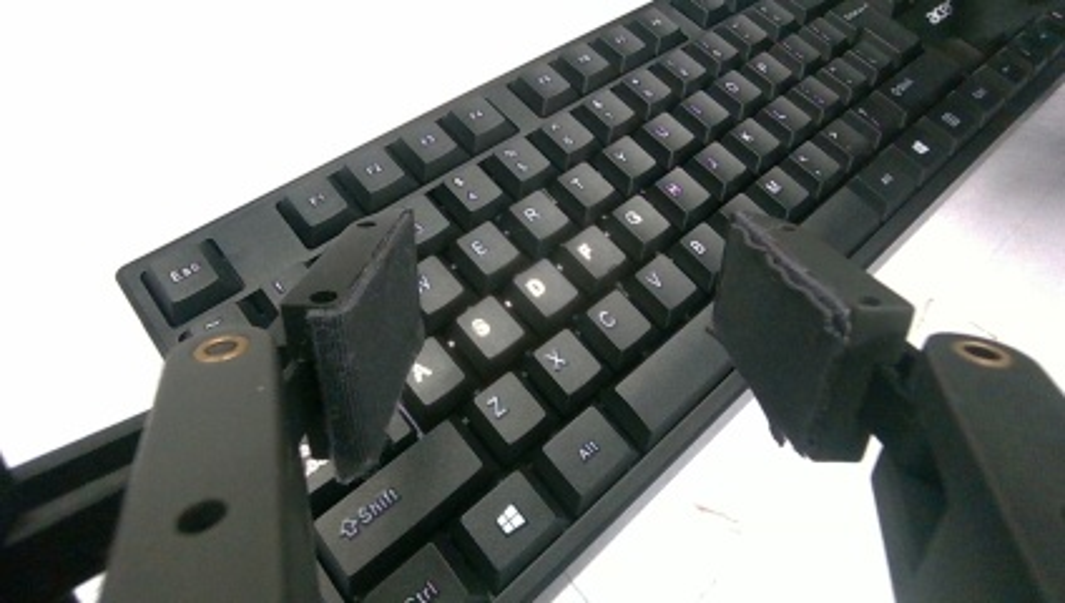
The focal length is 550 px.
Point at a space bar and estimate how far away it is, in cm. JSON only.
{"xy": [671, 383], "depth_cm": 13.9}
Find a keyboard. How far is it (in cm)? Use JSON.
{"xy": [777, 106], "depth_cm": 18.9}
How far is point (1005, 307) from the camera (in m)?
0.184
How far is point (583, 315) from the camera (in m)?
0.145
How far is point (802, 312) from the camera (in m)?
0.074
